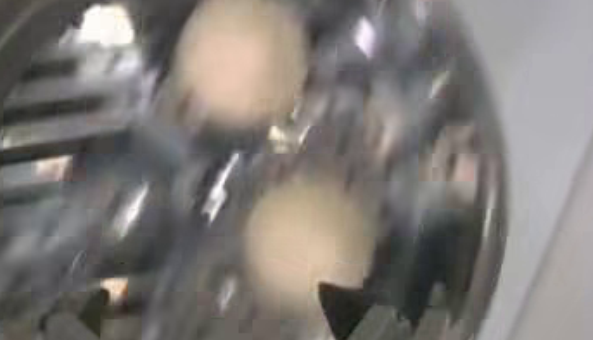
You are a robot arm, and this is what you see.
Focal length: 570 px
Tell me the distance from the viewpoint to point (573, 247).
About 59.5 centimeters from the camera.
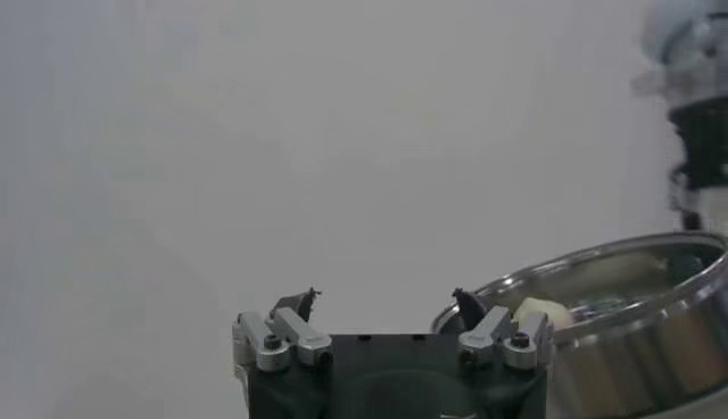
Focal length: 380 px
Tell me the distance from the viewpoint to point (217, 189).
About 70.9 centimeters from the camera.
